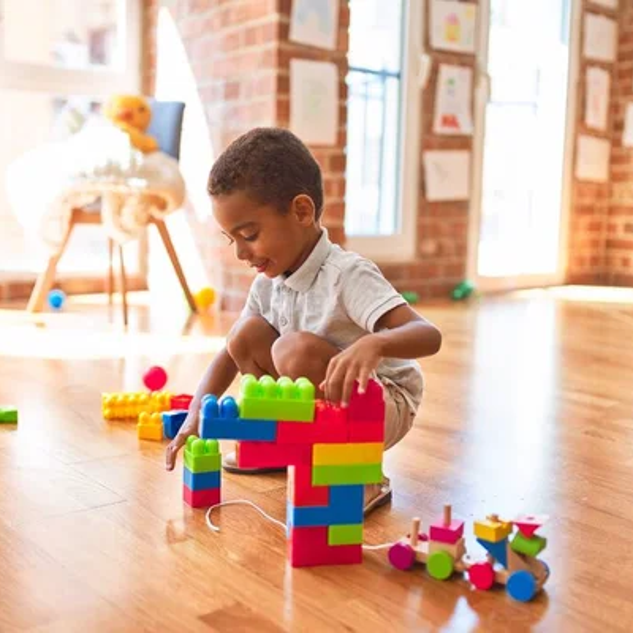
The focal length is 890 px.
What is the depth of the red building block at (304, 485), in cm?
108.6
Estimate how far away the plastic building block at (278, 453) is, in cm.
106.0
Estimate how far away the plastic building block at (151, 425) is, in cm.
163.3
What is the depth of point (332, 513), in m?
1.101
